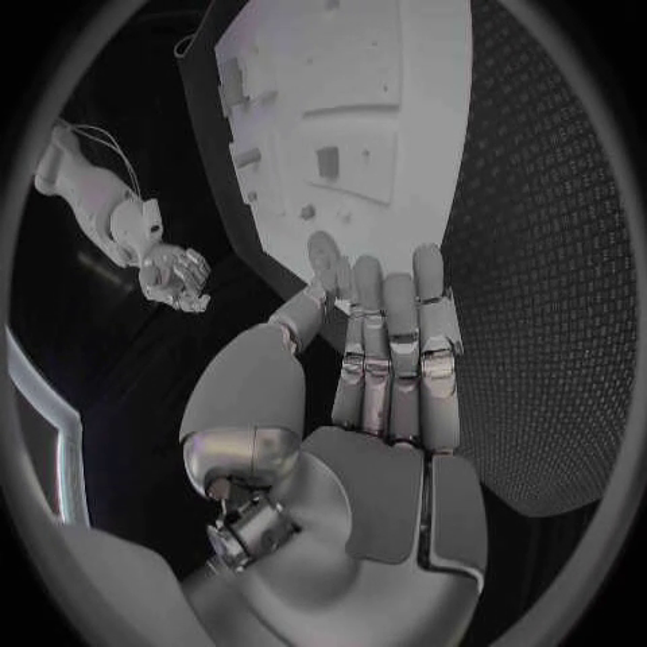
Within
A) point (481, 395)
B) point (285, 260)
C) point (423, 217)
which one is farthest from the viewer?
point (285, 260)

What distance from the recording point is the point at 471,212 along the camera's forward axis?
4.02 inches

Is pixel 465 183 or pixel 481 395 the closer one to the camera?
pixel 465 183

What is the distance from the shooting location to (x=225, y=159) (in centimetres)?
32.2

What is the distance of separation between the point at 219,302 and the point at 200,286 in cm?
101.6

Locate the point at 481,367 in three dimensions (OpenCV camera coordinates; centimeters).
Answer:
(16.9, 3.8, 15.4)

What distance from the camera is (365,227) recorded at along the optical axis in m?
0.178

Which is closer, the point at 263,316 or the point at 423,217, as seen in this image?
the point at 423,217

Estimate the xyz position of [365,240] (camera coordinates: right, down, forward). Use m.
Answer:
(0.042, -0.072, 0.188)

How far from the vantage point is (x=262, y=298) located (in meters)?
1.114

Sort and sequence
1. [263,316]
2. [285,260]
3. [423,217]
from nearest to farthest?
[423,217] < [285,260] < [263,316]

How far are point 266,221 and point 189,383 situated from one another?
0.912m

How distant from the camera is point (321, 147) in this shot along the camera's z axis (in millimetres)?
153

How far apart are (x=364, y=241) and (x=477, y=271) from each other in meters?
0.116

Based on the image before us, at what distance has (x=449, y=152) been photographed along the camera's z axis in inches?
3.53

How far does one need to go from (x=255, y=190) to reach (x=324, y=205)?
0.523ft

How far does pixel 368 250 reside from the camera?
19.2 cm

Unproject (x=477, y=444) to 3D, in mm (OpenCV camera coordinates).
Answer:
(226, 145, 194)

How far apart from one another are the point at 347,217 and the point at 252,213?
0.278 metres

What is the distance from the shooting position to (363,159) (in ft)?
0.429

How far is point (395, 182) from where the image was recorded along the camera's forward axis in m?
0.131

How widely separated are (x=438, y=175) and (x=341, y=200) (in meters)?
0.102

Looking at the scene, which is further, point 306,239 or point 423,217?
point 306,239
